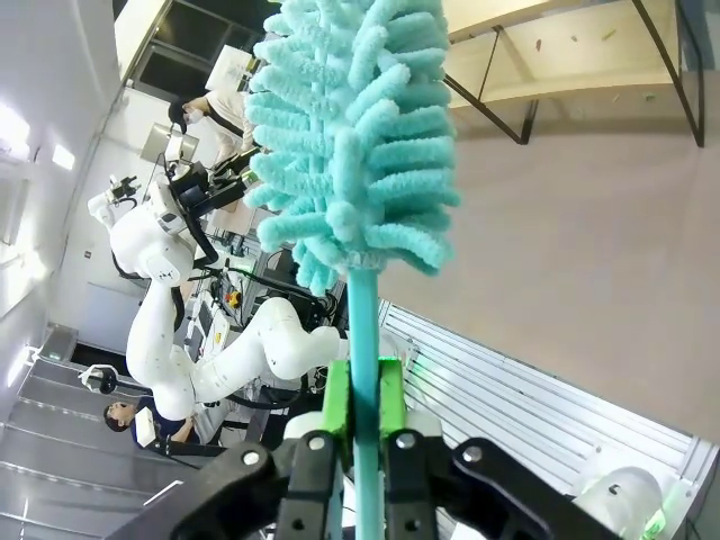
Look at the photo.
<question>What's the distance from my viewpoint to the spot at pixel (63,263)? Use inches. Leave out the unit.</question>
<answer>204.5</answer>
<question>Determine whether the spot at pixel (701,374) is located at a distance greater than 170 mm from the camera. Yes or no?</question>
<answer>yes</answer>
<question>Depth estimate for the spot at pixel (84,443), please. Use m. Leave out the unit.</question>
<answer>3.311</answer>
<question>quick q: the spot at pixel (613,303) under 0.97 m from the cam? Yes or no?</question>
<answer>yes</answer>
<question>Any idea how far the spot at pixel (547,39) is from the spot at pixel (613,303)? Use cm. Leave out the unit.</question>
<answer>47.4</answer>
